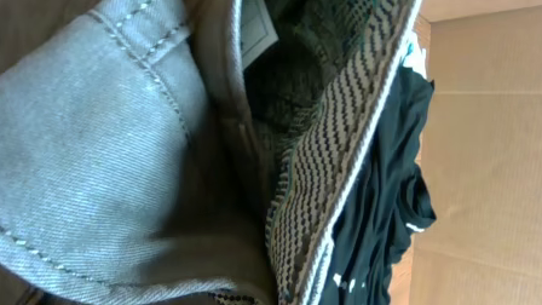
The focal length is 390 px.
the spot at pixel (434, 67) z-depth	97.4 centimeters
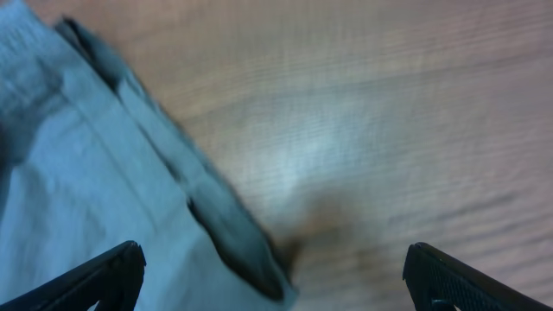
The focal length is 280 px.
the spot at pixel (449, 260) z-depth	7.7 centimeters
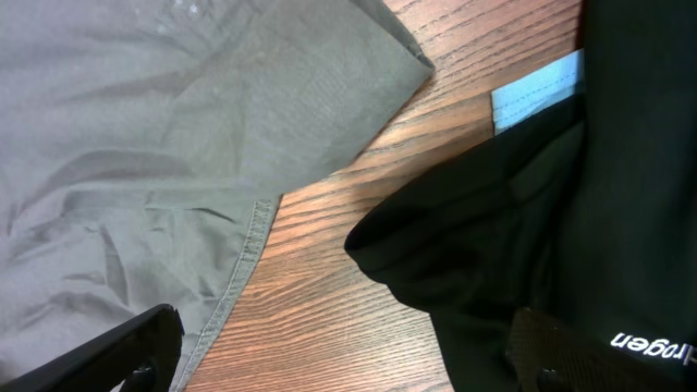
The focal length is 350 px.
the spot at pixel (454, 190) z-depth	18.9 centimeters
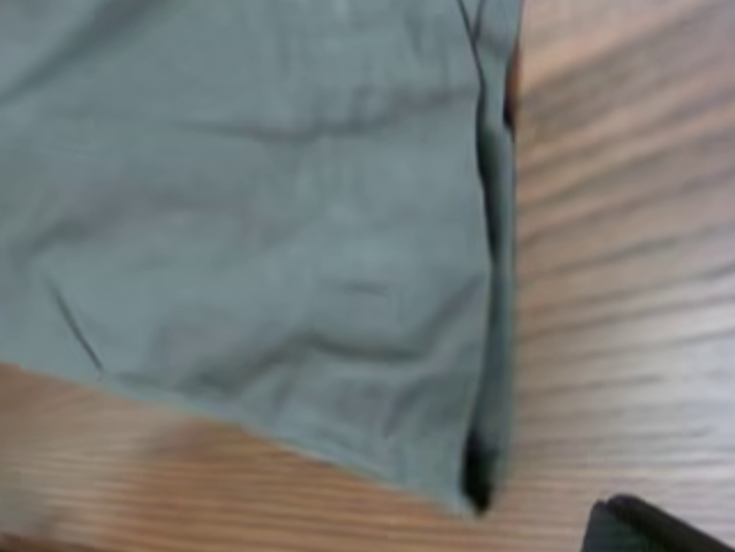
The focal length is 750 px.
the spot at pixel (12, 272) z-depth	33.8 centimeters
